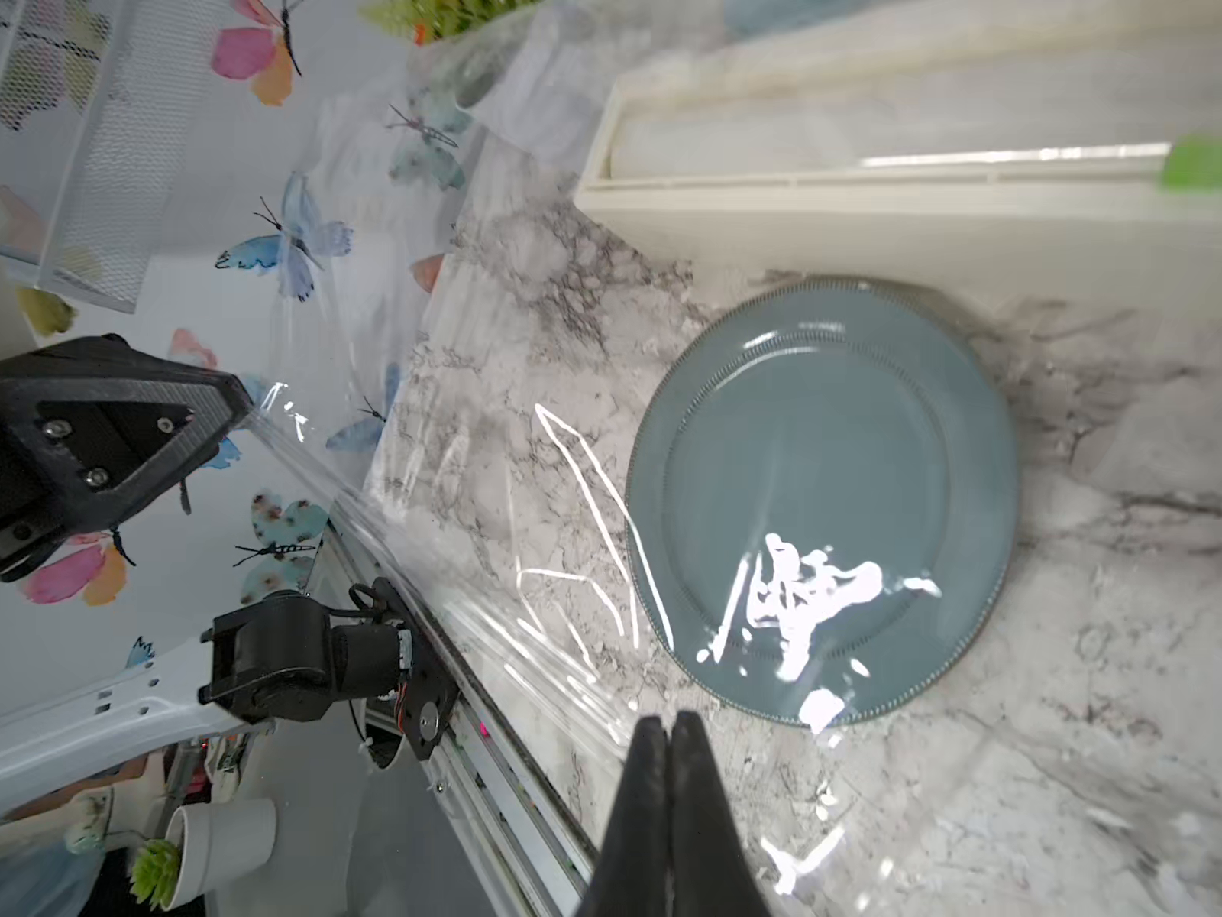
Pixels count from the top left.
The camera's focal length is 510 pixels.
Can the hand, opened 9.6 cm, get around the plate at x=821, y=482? no
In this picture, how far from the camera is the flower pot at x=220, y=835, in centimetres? 56.1
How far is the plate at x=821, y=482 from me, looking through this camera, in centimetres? 28.6
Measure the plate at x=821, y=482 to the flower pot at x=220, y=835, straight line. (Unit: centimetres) 73.5
